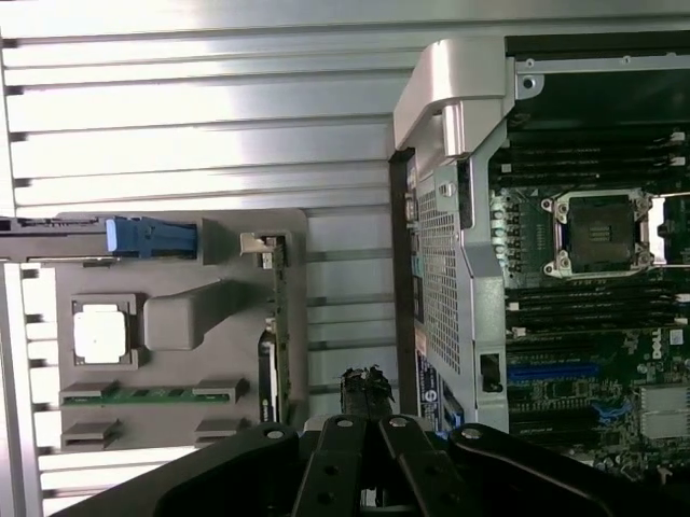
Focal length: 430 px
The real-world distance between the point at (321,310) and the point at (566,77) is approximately 0.253 metres.
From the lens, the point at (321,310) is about 0.381 metres away.
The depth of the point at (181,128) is 0.371 metres.
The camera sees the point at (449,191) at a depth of 0.225 metres.
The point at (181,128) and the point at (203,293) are 0.181 metres apart.
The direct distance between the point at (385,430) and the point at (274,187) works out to 0.297 metres.
